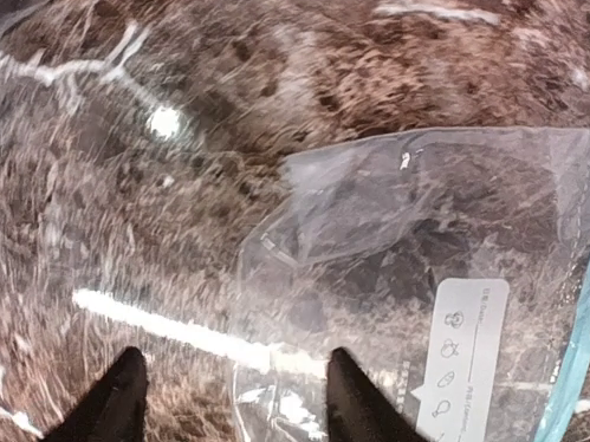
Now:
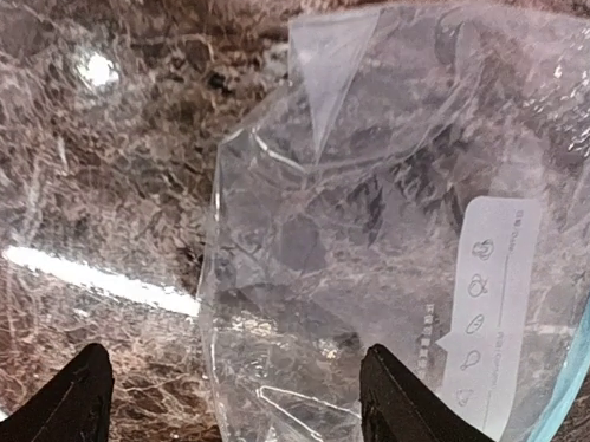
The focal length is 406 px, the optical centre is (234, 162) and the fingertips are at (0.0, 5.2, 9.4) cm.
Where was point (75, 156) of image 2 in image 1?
[141, 238]
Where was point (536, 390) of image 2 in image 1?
[518, 438]
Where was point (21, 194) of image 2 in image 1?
[99, 263]
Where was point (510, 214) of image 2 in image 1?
[477, 291]
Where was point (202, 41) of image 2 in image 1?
[234, 157]
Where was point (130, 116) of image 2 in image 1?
[182, 211]
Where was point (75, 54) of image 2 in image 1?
[139, 160]
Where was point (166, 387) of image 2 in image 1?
[205, 416]
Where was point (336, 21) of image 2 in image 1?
[322, 153]
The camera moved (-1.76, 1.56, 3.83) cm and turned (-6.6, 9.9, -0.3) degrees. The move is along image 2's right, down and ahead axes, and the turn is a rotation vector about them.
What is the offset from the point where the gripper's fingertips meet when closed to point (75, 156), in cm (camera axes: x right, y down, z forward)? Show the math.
In image 1: (141, 238)
Lens distortion: small
Without the rotation = (141, 238) rotated by (6.6, -9.9, 0.3) degrees = (65, 193)
Shift in y = 193 - 156 = 37 px
Pixels from centre = 193 - 162 = 31 px
Depth = (focal length * move down - pixels from centre * move ahead) / shift = (406 * 1.56 - 31 * 3.83) / 37 = (633.36 - 118.73) / 37 = 514.63 / 37 = 13.9 cm
Right of the camera ~ -5.8 cm
Down from the camera ~ -0.2 cm
Offset = (right, down, depth) - fingertips = (-5.8, -0.2, 13.9) - (0.0, 5.2, 9.4) = (-5.8, -5.4, 4.5) cm
Between the fingers? no
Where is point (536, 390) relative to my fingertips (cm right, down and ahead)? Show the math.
In image 1: (518, 438)
Lens distortion: large, but it mostly cancels out here
Without the rotation = (518, 438) rotated by (6.6, -9.9, 0.3) degrees = (409, 354)
Shift in x = 409 - 536 = -127 px
Pixels from centre = 409 - 234 = 175 px
Depth = (focal length * move right - pixels from centre * move ahead) / shift = (406 * (-1.76) - 175 * 3.83) / (-127) = (-714.56 - 670.25) / (-127) = -1384.81 / (-127) = 10.9 cm
Right of the camera ~ 11.6 cm
Down from the camera ~ 8.8 cm
Offset = (right, down, depth) - fingertips = (11.6, 8.8, 10.9) - (0.0, 5.2, 9.4) = (11.6, 3.6, 1.5) cm
Between the fingers? no
